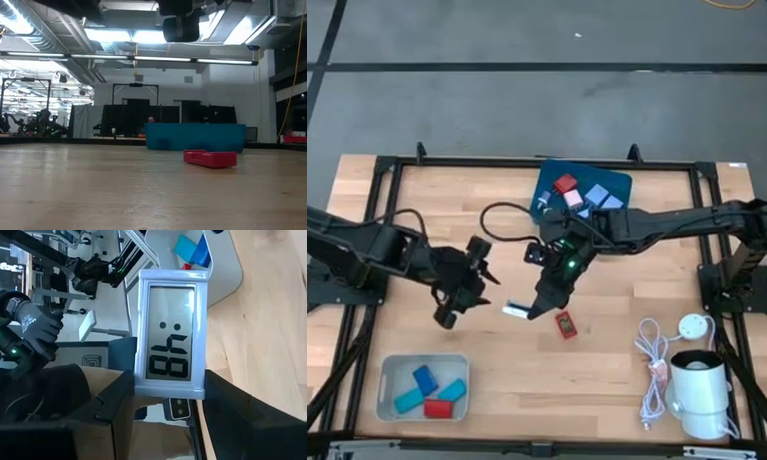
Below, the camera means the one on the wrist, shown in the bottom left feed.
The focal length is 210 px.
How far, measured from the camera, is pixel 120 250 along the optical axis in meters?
2.697

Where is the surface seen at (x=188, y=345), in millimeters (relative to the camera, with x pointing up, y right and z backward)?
(0, 16, -97)

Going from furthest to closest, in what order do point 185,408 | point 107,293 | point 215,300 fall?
point 107,293
point 185,408
point 215,300

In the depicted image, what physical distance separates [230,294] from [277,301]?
7.9cm

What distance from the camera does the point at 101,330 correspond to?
4.429ft

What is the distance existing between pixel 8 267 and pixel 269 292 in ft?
14.328

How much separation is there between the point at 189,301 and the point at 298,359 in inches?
9.35

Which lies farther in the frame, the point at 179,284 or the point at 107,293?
the point at 107,293

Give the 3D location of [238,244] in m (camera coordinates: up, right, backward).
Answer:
(0.164, 0.138, -0.337)

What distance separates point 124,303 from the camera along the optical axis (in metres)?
2.526

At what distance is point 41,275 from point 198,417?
3.656 meters

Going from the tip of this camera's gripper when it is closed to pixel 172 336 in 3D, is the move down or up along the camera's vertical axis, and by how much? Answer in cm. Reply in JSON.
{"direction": "up", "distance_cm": 2.2}

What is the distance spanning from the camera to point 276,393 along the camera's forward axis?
0.933 ft

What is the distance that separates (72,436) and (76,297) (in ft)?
11.991

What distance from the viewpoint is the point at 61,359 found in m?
1.356

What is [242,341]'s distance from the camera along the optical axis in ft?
1.079

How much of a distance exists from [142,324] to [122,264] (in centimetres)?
62.0

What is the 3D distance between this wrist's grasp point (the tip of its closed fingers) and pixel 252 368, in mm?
248

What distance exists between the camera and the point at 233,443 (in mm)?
70

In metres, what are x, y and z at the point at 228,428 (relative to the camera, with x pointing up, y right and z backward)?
(-0.029, 0.026, -0.073)

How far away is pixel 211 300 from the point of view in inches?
13.83

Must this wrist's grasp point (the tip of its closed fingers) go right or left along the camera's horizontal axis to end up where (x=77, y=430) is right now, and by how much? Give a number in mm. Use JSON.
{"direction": "left", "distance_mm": 23}

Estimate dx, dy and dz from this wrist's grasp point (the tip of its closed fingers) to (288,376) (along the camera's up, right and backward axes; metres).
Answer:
(-0.023, 0.167, -0.162)

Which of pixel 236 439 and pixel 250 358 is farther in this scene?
pixel 250 358

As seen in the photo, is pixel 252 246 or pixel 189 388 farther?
pixel 252 246

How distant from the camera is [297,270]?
26.6cm

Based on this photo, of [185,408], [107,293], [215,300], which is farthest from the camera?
[107,293]
